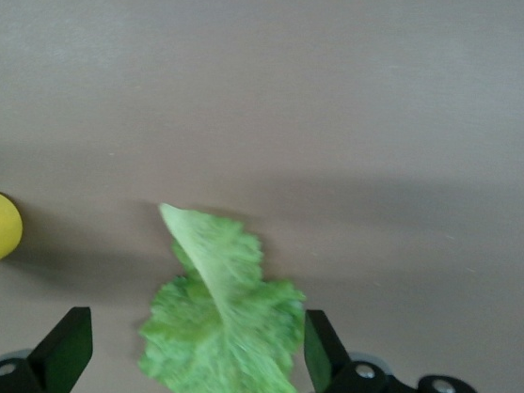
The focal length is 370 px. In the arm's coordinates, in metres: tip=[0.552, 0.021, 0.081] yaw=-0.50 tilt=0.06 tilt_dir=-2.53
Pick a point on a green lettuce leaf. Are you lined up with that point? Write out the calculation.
Green lettuce leaf: pixel (221, 332)
Spot straight below the gripper: (207, 274)
Gap right in the image ≈ 0.007 m
Gap up in the image ≈ -0.045 m
Image right, in the arm's axes = (cos(yaw), sin(yaw)) = (cos(-0.50), sin(-0.50)) = (0.878, -0.479)
Image up, in the arm's axes = (-sin(yaw), cos(yaw)) = (0.479, 0.878)
Move = gap right × image right + gap up × image up = 0.007 × (0.878, -0.479) + (-0.045) × (0.479, 0.878) = (-0.015, -0.043) m
Target = tip + move = (0.552, 0.021) + (-0.015, -0.043) = (0.537, -0.022) m
Length of the move = √((-0.015)² + (-0.043)²) = 0.046 m
Lined up (within 0.02 m)? 0.046 ≥ 0.02, so no
